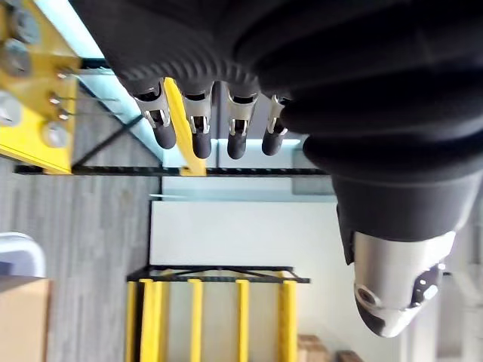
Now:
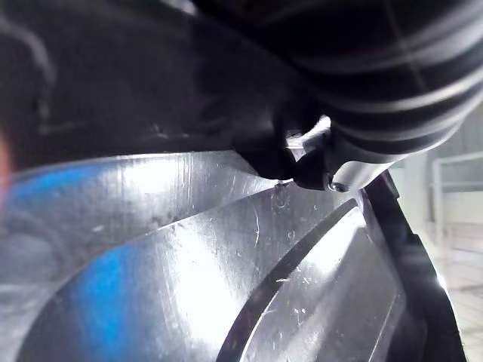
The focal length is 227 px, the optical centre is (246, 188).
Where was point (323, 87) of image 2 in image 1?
on the gripper
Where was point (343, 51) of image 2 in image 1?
on the gripper
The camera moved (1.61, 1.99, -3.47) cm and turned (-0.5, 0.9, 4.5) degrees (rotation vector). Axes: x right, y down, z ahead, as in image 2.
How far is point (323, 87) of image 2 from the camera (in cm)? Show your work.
Same point in image 1: it moves with the camera, so can't triangulate
Estimated depth ≈ 6.4 cm
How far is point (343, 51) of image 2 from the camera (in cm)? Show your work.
Same point in image 1: it moves with the camera, so can't triangulate
Estimated depth ≈ 5.4 cm
